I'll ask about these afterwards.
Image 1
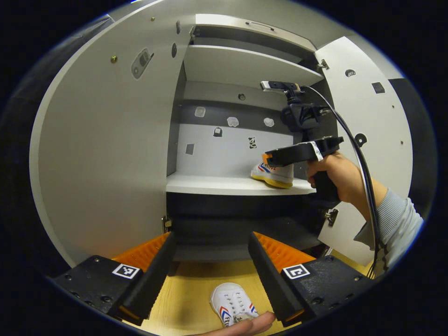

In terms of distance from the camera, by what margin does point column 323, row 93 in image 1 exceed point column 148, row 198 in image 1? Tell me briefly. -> Estimated 19.2 cm.
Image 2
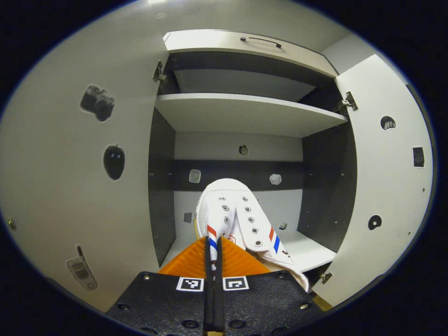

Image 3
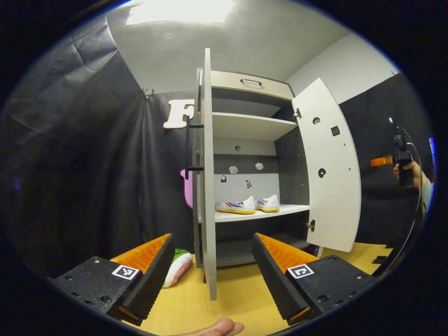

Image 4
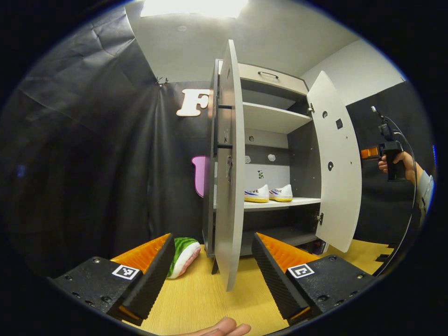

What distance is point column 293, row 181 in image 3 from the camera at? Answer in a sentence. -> I'd estimate 70.2 cm.
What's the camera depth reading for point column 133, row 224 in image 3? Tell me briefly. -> Depth: 72.3 cm.
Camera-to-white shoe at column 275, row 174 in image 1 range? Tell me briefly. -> Close to 33.3 cm.
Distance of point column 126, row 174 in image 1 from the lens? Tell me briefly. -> Approximately 12.0 cm.
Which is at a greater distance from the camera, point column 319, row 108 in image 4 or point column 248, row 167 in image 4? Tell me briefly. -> Point column 248, row 167 in image 4, I'd say.
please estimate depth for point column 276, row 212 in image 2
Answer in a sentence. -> It's roughly 50.8 cm from the lens.
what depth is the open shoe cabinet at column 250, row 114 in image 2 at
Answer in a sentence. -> That's 33.3 cm.
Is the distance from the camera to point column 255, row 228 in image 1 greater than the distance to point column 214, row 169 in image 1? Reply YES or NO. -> NO.
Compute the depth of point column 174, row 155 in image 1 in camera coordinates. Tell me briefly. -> Close to 45.6 cm.
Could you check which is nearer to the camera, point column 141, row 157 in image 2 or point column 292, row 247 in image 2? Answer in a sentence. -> The nearer one is point column 141, row 157 in image 2.
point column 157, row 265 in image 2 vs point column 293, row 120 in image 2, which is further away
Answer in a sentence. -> Point column 293, row 120 in image 2 sits farther back.
